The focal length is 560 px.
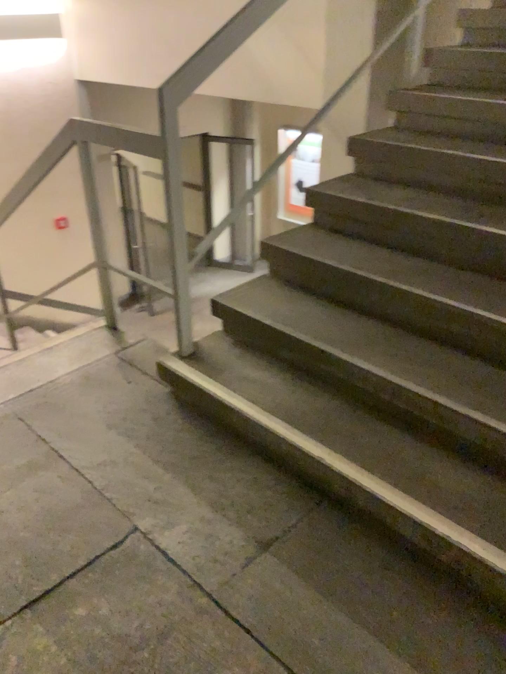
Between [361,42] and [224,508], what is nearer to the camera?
[224,508]

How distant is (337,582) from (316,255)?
1.19m

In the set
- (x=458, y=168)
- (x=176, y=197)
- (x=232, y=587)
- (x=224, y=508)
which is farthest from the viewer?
(x=458, y=168)

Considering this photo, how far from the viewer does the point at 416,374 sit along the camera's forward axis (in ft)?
5.78

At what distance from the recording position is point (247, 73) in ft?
15.1

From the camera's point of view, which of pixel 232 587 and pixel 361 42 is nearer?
pixel 232 587

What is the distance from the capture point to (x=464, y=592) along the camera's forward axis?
4.71 ft

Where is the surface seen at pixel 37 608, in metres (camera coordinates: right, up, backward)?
(-0.54, -0.70, -1.42)

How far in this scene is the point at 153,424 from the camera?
2.05 meters

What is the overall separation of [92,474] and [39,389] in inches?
22.8

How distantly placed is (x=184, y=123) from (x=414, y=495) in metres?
3.26

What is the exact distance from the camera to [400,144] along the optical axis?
238 cm

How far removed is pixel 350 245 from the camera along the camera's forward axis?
2316mm

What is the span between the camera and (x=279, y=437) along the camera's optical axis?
1.77 m

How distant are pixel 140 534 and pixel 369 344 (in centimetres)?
95

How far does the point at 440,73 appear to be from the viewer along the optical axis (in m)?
2.68

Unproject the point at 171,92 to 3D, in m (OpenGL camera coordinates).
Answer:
(-0.24, 0.72, -1.71)

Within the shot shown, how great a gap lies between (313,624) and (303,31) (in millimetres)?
4038

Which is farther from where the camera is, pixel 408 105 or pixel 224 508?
pixel 408 105

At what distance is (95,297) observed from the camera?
3.09 m

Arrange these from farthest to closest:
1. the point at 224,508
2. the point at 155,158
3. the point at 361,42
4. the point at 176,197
the point at 361,42 → the point at 155,158 → the point at 176,197 → the point at 224,508

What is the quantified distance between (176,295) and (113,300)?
1.97 feet

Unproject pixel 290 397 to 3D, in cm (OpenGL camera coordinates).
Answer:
(13, -23, -192)
